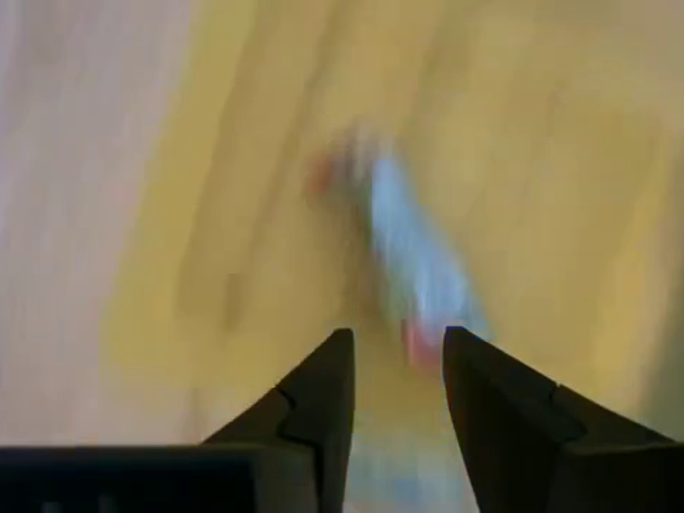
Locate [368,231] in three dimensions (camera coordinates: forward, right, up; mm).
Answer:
(217, 12, 12)

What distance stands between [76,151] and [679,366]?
0.33 m

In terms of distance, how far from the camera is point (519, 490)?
68 millimetres

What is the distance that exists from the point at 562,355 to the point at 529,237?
0.07m

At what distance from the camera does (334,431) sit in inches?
2.74

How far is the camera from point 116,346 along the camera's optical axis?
194 millimetres

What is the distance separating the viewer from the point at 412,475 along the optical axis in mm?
227

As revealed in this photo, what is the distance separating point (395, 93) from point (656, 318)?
0.644 ft

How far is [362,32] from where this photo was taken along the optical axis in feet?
0.69

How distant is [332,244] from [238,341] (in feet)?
0.20

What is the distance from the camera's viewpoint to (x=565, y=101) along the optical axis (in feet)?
0.78

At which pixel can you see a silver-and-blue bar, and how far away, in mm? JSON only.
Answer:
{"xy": [413, 271], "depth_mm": 223}

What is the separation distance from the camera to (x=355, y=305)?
21.7 centimetres

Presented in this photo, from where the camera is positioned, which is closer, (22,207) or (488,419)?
(488,419)

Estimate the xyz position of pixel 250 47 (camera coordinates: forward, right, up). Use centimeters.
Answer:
(20.1, -4.0, 9.1)

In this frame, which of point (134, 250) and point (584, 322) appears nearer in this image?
point (134, 250)

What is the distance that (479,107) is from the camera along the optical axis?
22.7cm
